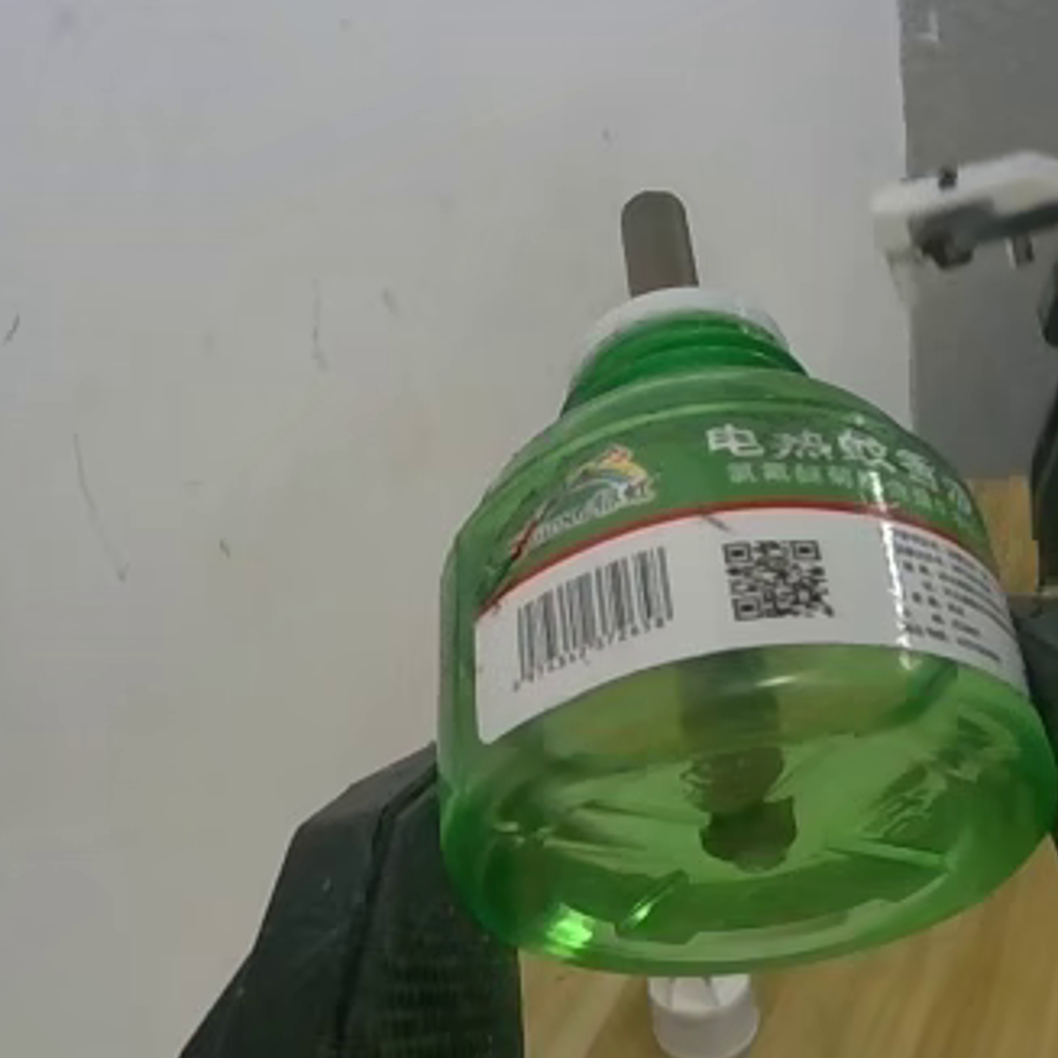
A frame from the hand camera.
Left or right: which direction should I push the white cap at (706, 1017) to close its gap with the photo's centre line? left
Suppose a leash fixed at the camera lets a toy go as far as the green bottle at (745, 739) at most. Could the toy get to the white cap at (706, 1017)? no
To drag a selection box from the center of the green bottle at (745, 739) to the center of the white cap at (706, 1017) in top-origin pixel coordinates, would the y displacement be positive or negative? positive
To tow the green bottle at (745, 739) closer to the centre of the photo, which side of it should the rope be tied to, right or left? left
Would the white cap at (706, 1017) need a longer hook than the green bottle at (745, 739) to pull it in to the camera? yes
